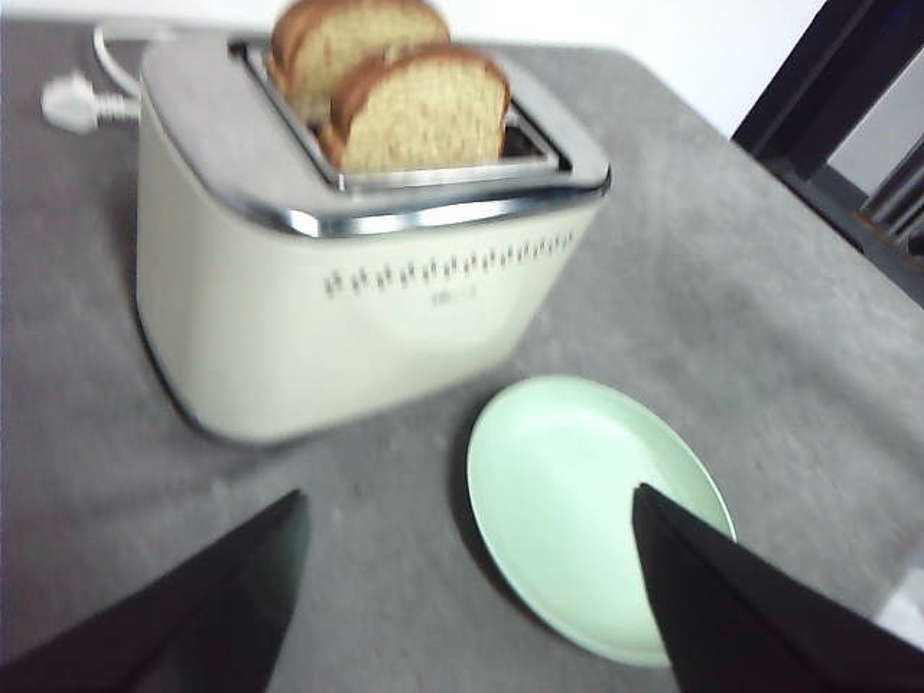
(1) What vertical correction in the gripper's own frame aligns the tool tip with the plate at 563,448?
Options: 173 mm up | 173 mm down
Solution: 173 mm down
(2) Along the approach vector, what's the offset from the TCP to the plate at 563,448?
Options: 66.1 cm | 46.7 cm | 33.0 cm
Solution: 33.0 cm
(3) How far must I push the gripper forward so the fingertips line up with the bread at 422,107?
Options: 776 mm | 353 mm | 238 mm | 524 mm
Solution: 238 mm
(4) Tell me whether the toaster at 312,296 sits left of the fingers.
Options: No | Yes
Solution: Yes
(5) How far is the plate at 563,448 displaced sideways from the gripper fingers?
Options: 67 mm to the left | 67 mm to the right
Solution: 67 mm to the right
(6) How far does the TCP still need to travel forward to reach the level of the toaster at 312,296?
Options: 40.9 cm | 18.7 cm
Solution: 18.7 cm
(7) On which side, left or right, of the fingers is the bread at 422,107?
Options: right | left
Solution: left
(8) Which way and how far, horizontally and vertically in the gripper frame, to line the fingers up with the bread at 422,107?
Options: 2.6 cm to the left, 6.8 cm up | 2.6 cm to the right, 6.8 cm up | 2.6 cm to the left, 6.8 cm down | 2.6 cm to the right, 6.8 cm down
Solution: 2.6 cm to the left, 6.8 cm up
